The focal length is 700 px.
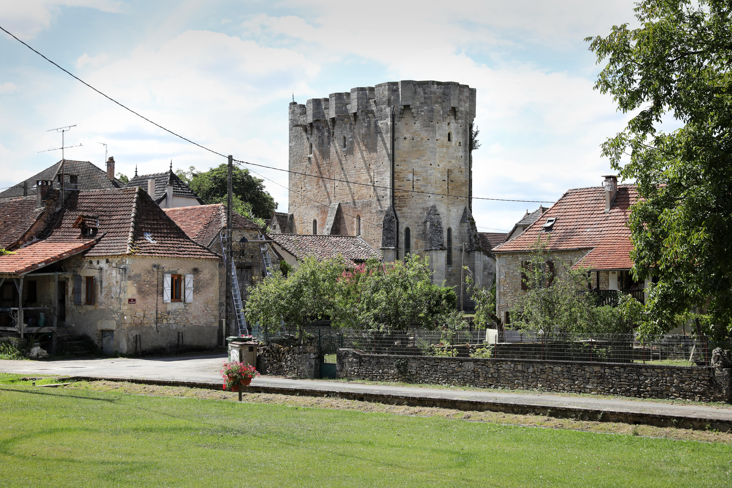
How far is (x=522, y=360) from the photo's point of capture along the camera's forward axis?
1970cm

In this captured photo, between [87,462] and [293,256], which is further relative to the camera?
[293,256]

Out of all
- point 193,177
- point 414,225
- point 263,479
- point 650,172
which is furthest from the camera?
point 193,177

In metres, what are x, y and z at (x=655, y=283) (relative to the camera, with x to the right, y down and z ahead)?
(7.12, 0.97, 17.16)

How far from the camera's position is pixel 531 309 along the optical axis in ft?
74.4

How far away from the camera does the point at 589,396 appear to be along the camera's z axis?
18266 mm

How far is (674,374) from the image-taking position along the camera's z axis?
1752cm

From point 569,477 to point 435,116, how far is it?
44131 mm

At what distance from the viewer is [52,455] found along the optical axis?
9602mm

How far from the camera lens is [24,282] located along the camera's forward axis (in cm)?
3078

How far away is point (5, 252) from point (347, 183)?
1185 inches

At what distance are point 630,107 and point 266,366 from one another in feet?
47.6

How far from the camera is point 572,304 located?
22328 mm

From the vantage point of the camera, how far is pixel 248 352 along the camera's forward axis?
926 inches

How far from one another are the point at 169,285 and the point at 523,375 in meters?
16.3

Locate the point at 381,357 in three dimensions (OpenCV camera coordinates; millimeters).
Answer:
(499, 3581, 21969)

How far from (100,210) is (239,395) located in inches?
717

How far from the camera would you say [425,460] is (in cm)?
1030

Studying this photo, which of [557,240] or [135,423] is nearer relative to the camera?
[135,423]

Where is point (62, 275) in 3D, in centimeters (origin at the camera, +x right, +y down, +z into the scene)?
(-1295, 135, 2970)

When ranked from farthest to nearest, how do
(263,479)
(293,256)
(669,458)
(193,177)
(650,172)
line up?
1. (193,177)
2. (293,256)
3. (650,172)
4. (669,458)
5. (263,479)

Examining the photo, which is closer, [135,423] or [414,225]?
[135,423]

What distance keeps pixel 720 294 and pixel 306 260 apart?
14.5 meters
